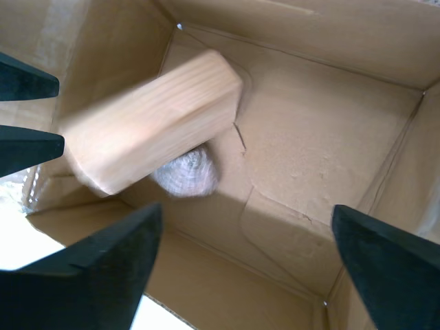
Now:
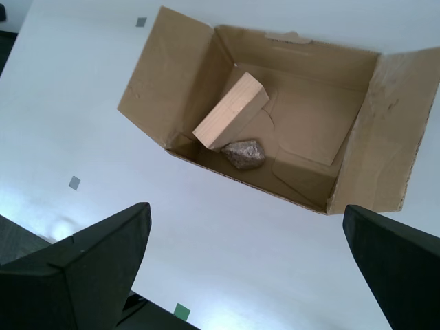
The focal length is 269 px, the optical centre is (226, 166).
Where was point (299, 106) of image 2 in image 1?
[291, 114]
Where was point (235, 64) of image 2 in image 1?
[178, 26]
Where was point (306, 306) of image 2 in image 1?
out of view
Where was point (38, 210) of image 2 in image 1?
out of view
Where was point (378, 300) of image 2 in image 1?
on the gripper
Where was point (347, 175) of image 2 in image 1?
out of view
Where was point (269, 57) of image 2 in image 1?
[234, 15]
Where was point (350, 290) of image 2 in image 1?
out of view
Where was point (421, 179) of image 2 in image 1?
out of view
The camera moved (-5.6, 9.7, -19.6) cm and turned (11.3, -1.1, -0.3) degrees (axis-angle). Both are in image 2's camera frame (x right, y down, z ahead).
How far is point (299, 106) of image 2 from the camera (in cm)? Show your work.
Match in image 1: (291, 114)
Lens distortion: small
Corrected for the turn = (291, 114) rotated by (-11.3, 1.1, 0.3) degrees = (295, 168)
Disparity in y = 168 - 106 = 62 px
Pixels from centre = 168 - 166 = 2 px
Depth = (focal length * move down - pixels from centre * move ahead) / disparity = (269 * 9.7 - 2 * (-19.6)) / 62 = (2609.3 - (-39.2)) / 62 = 2648.5 / 62 = 42.7 cm
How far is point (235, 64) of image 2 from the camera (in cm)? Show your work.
Match in image 1: (178, 26)
Lens distortion: small
Corrected for the turn = (178, 26) rotated by (-11.3, 1.1, 0.3) degrees = (187, 88)
Disparity in x = 187 - 235 = -48 px
Pixels from centre = 187 - 226 = -39 px
Depth = (focal length * move right - pixels from centre * move ahead) / disparity = (269 * (-5.6) - (-39) * (-19.6)) / (-48) = (-1506.4 - 764.4) / (-48) = -2270.8 / (-48) = 47.3 cm
